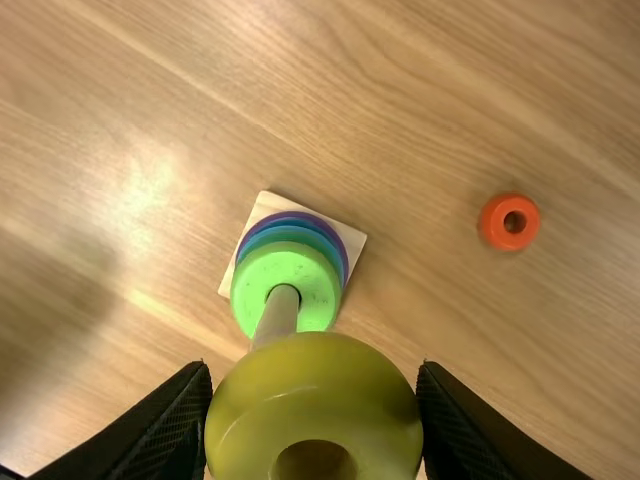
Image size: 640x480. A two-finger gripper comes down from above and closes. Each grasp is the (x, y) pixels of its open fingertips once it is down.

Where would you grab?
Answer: [[495, 261], [511, 178]]

